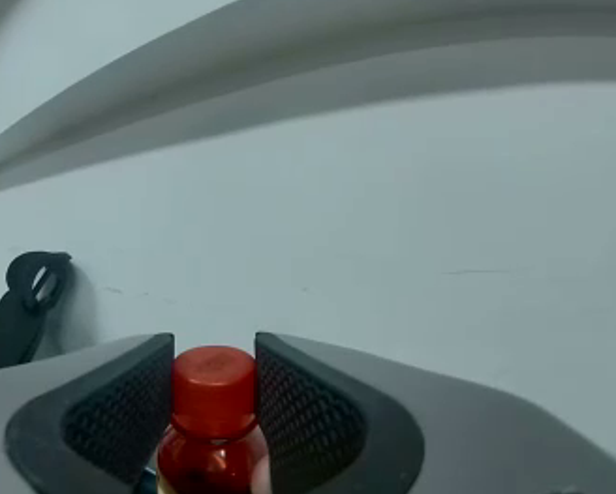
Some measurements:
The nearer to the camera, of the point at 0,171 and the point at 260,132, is the point at 260,132.
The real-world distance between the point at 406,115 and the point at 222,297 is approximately 44.3 cm.
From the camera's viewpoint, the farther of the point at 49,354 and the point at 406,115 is the point at 49,354.
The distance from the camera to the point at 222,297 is 50.4 cm.
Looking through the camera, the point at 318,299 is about 46.7 cm away.
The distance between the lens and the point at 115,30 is 41.0 cm.
